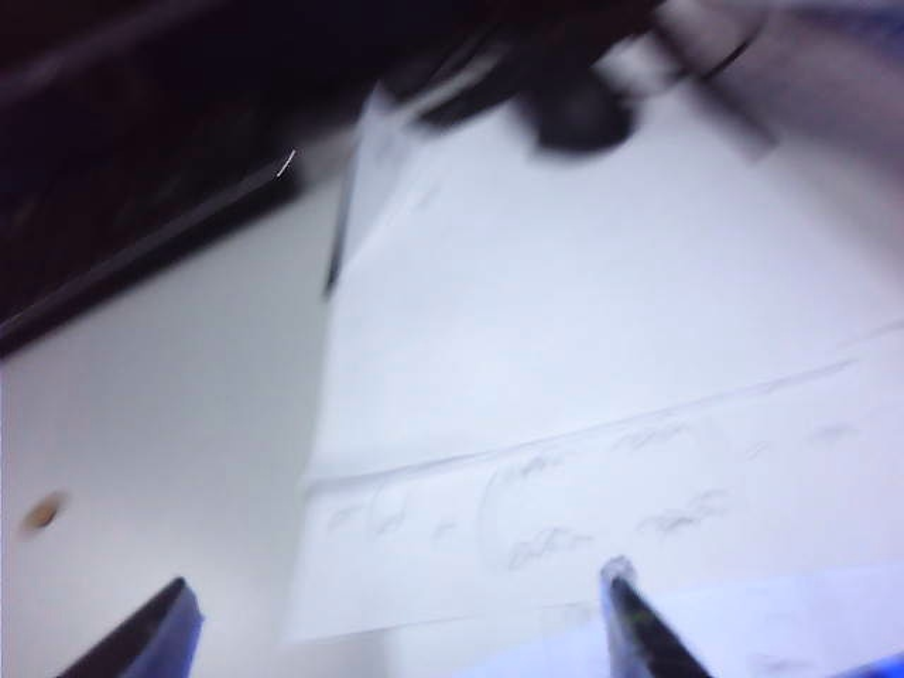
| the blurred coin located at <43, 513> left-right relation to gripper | Left. |
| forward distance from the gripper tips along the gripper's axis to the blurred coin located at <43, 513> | 0.163m. |
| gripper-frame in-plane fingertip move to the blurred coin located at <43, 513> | Left by 0.204m; down by 0.163m. |
